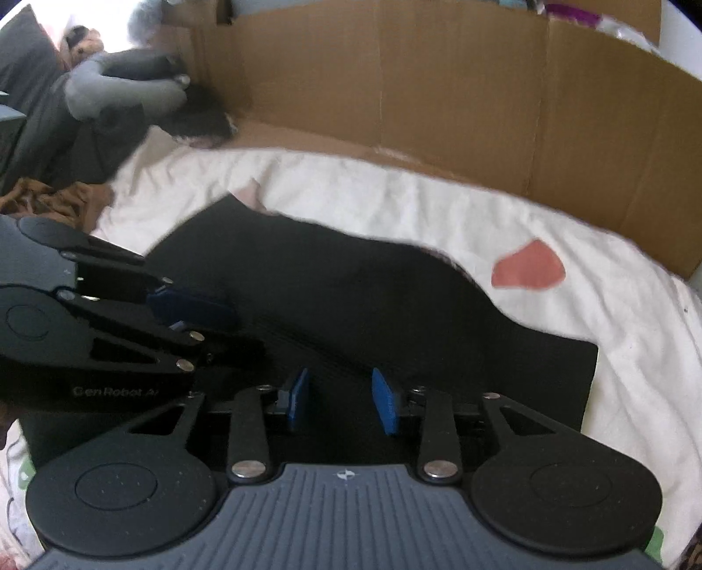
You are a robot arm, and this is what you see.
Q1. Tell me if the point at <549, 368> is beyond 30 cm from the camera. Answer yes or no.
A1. no

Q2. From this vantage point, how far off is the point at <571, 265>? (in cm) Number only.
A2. 23.5

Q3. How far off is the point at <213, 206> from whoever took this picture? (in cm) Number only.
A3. 27.6

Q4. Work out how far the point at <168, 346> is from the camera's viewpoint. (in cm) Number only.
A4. 10.9

